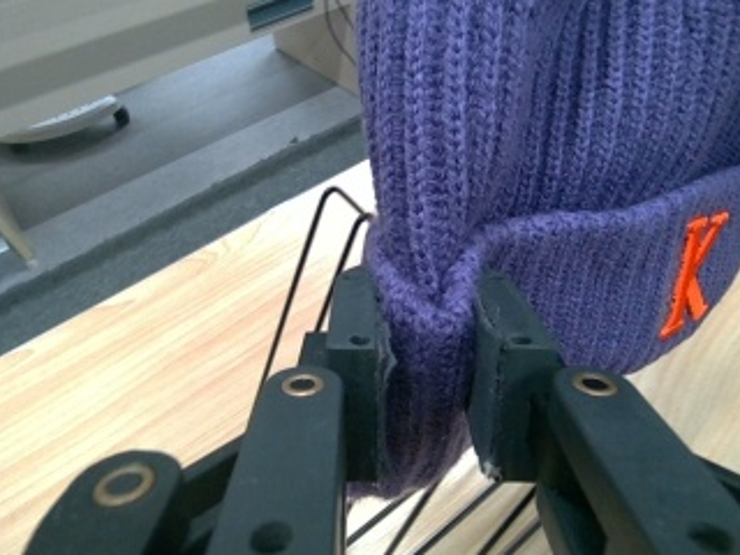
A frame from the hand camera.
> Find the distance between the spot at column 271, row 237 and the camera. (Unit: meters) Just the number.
0.478
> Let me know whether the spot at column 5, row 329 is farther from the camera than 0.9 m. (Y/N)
Y
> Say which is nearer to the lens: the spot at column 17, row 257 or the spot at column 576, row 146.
spot at column 576, row 146
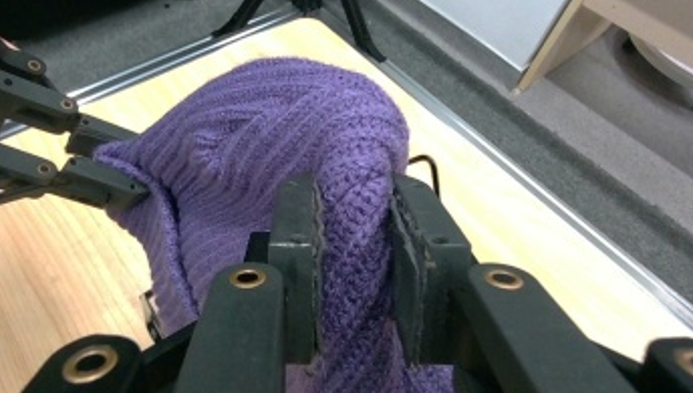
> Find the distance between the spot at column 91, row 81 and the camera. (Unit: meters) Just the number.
1.239
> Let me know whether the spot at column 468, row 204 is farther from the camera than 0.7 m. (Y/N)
N
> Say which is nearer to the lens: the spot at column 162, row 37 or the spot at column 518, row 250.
spot at column 518, row 250
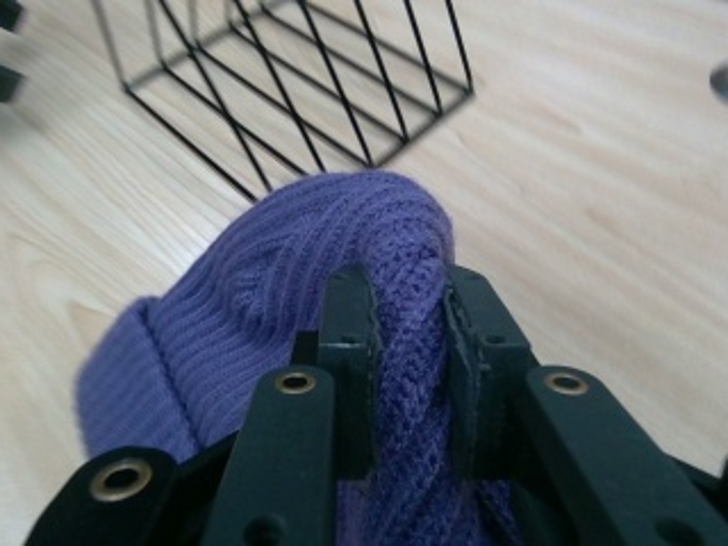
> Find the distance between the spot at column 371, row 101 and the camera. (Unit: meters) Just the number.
0.330
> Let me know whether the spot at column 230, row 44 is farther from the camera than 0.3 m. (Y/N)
Y
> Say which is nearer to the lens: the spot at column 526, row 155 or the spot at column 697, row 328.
spot at column 697, row 328
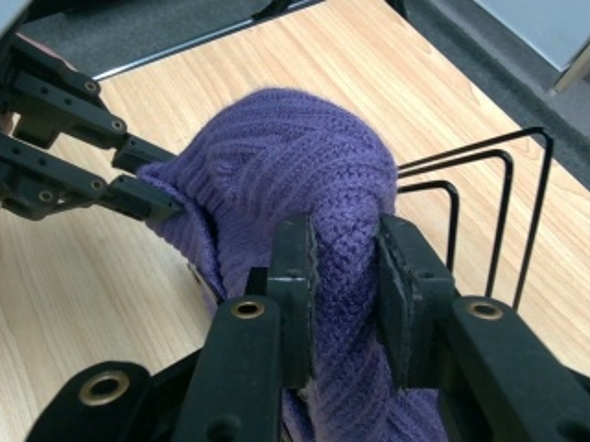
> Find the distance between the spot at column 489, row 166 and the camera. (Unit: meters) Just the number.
0.380
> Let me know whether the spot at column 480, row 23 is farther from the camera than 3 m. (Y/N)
N
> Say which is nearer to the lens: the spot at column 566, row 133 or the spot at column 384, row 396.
spot at column 384, row 396
